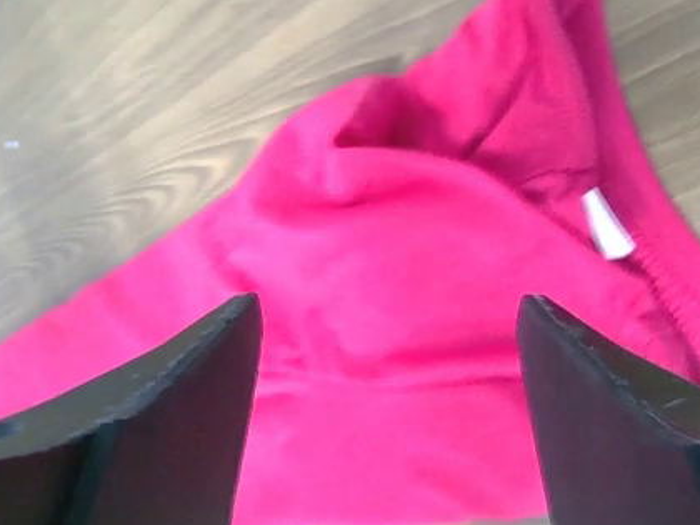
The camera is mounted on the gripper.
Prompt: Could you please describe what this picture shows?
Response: A bright pink piece of fabric, possibly a garment, with a small white tag lies partly folded on a wood-grain surface, with two dark gripper fingers in the foreground.

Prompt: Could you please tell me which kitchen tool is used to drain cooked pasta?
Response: A colander.

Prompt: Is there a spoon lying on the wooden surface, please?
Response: No, there is no spoon in view.

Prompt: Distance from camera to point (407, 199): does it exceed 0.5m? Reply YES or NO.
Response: NO

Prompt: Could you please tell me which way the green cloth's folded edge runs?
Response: The cloth is pink, not green.

